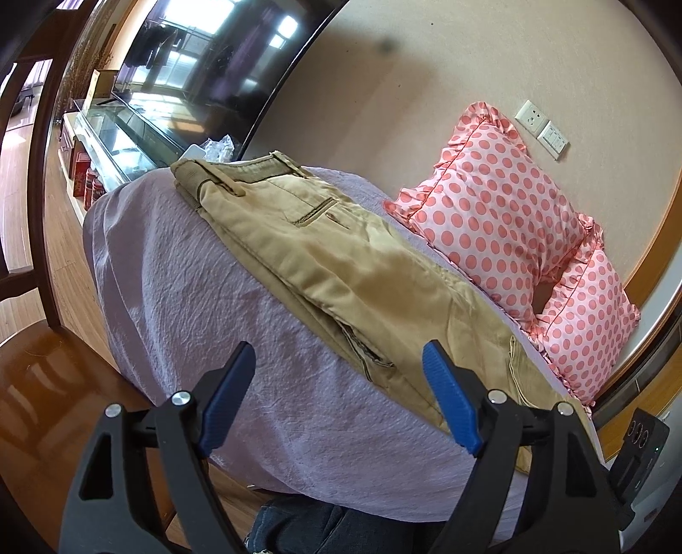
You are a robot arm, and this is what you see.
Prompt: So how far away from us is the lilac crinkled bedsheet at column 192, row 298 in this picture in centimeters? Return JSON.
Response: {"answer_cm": 16.4}

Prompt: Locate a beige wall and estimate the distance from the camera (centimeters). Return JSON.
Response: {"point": [426, 85], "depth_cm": 56.2}

